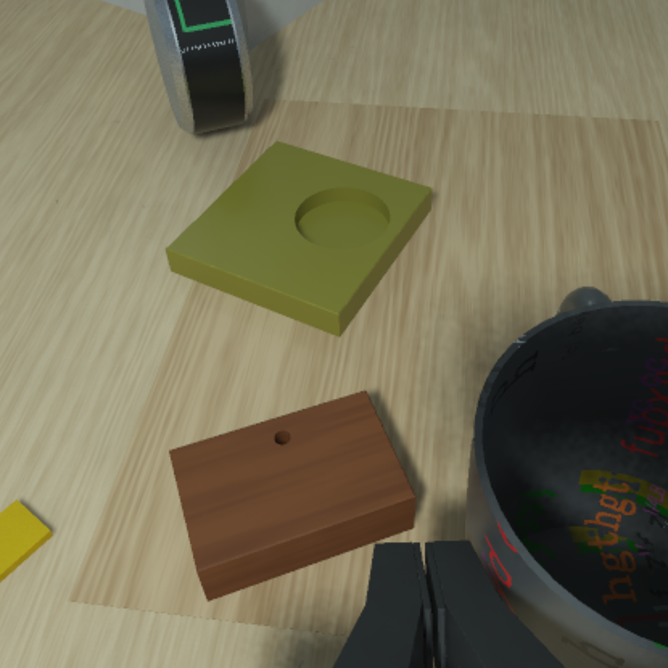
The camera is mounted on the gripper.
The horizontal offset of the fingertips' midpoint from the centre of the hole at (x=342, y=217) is 0.186 meters.
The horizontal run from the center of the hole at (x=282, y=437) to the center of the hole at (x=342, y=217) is 0.117 meters.
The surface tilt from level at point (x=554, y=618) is 89°.
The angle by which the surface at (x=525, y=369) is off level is 89°.
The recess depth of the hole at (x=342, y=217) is 0.008 meters.
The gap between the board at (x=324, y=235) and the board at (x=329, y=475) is 0.041 meters.
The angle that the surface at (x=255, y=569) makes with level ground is 90°.
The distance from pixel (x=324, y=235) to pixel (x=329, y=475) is 0.127 meters.
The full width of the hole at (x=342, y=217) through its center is 0.041 meters.
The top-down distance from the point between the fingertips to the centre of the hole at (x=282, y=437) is 0.079 meters.
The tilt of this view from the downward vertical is 41°.
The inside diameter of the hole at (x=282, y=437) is 0.005 meters.
